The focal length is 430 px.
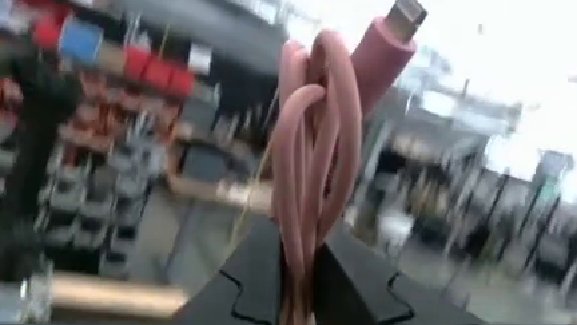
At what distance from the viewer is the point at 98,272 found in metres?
2.252

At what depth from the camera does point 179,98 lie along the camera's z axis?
226.5cm

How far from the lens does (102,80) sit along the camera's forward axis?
210.1 centimetres

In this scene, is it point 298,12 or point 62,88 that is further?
point 298,12

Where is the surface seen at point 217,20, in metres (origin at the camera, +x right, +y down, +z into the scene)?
(-0.728, -1.433, 4.265)

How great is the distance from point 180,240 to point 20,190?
7.367 feet

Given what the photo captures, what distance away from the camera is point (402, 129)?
4.793m

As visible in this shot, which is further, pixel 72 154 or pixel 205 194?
pixel 205 194

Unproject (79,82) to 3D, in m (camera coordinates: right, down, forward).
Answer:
(-0.326, -0.125, 0.637)

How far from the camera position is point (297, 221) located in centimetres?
8.8

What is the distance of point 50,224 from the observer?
2092mm

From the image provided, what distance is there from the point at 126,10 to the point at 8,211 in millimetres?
3838

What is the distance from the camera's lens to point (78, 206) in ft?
7.027

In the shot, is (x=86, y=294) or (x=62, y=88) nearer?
(x=62, y=88)

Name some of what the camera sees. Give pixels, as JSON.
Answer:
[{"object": "pink cable", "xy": [317, 104]}]

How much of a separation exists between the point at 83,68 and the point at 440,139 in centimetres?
374.2

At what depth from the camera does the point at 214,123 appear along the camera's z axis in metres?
4.429

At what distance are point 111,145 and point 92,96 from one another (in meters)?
0.263
